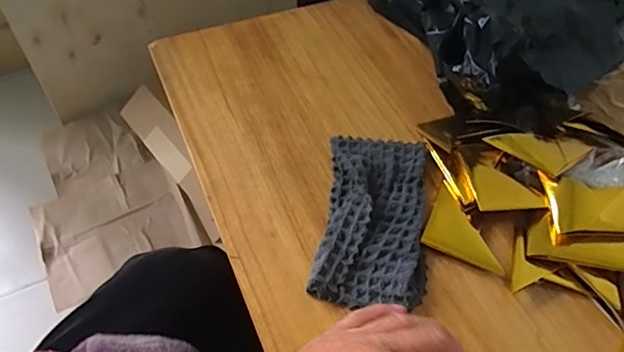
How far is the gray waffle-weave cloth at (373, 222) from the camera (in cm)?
46.9
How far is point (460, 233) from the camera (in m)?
0.465
